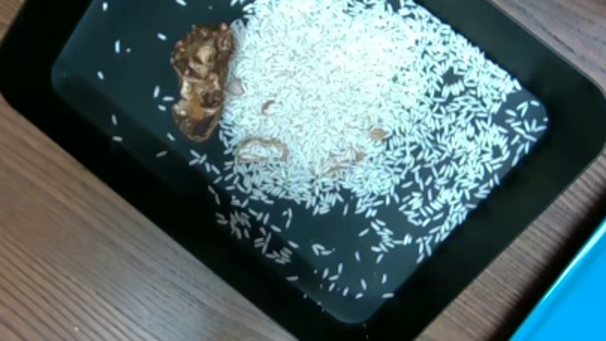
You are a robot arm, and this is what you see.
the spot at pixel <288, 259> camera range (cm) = 29.2
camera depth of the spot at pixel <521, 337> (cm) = 28.5
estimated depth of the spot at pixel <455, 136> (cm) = 27.6
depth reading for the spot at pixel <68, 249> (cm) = 30.3
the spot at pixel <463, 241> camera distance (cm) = 27.8
